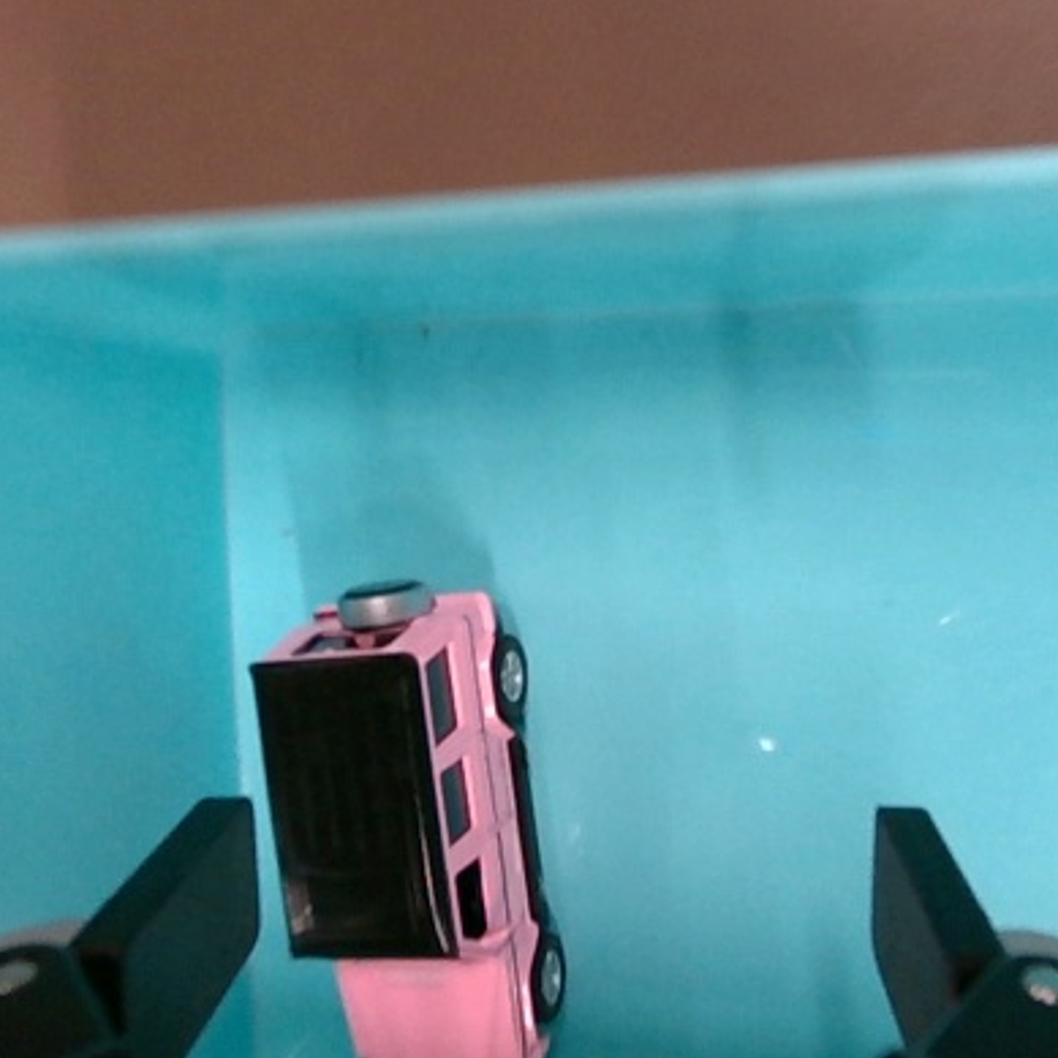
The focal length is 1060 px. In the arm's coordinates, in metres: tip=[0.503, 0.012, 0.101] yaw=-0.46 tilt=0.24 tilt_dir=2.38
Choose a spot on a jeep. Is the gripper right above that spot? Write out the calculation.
Jeep: at (409, 839)
Spot straight below the gripper: (681, 677)
Gap right in the picture ≈ -0.045 m
Gap up in the picture ≈ -0.020 m
Picture right, in the arm's axes = (cos(yaw), sin(yaw)) = (cos(-0.46), sin(-0.46)) = (0.896, -0.444)
Picture up, in the arm's axes = (-sin(yaw), cos(yaw)) = (0.444, 0.896)
Move = gap right · picture right + gap up · picture up = -0.045 · (0.896, -0.444) + (-0.020) · (0.444, 0.896) = (-0.049, 0.002) m
New position = tip + move = (0.503, 0.012) + (-0.049, 0.002) = (0.454, 0.014) m
Distance to move = √((-0.049)² + 0.002²) = 0.049 m
Lined up (within 0.02 m)? 0.049 ≥ 0.02, so no
